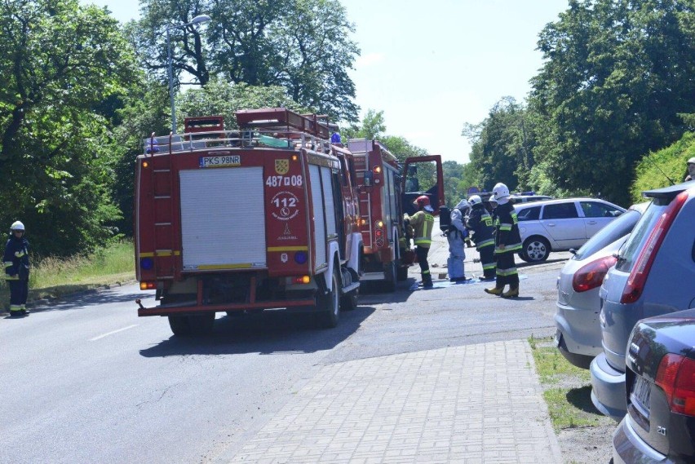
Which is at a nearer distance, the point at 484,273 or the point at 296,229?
the point at 296,229

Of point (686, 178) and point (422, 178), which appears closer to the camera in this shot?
point (686, 178)

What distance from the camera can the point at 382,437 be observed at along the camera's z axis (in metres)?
7.04

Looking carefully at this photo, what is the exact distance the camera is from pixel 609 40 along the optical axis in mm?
49625

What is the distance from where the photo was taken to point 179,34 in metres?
56.2

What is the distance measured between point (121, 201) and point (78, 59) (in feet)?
87.4

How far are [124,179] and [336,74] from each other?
14319 millimetres

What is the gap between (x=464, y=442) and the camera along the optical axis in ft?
22.0

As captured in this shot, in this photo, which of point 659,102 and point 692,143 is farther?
point 659,102

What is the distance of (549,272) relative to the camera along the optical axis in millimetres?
22031

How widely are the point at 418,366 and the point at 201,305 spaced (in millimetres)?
4167

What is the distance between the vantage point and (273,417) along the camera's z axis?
8.09 metres

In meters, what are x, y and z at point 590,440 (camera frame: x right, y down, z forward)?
(1.69, 1.45, 6.64)

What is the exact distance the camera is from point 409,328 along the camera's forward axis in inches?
536

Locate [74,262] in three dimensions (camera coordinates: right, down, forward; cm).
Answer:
(-994, 113, 3484)

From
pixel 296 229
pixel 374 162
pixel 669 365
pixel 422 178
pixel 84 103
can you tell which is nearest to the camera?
pixel 669 365

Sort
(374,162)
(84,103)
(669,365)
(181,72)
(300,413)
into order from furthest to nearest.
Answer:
(181,72) → (84,103) → (374,162) → (300,413) → (669,365)

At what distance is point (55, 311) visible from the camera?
68.9 feet

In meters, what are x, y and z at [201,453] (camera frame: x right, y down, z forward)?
(-1.10, 1.67, 7.20)

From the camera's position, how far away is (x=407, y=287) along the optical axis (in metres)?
21.2

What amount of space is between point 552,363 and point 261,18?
48.8 m

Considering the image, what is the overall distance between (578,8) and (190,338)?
1682 inches

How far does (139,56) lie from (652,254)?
52573mm
